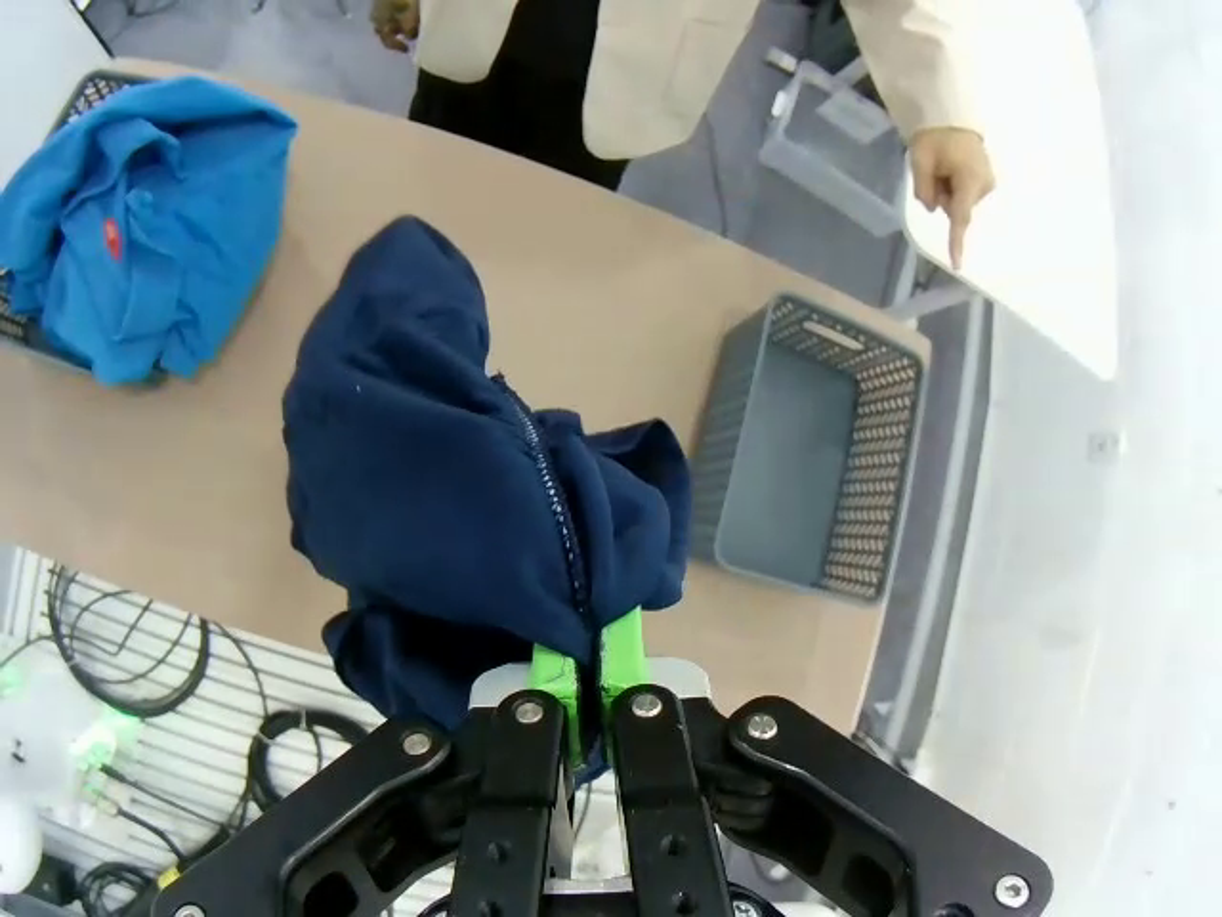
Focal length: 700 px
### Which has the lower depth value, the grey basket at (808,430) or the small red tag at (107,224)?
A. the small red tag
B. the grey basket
A

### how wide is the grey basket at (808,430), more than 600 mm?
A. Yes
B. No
B

